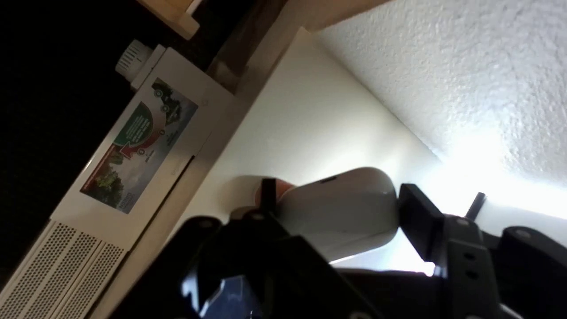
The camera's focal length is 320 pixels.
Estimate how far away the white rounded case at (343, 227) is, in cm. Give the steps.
True span ≈ 4.1 cm
Endpoints: (327, 177), (352, 255)
Span in pixels = √((352 − 327)² + (255 − 177)²) = 82 px
Distance from the camera = focal length × true span / span in pixels = 320 × 4.1 / 82 = 16.0 cm
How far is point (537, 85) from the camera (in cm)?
29.5
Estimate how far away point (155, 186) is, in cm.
51.8
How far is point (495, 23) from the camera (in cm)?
25.9
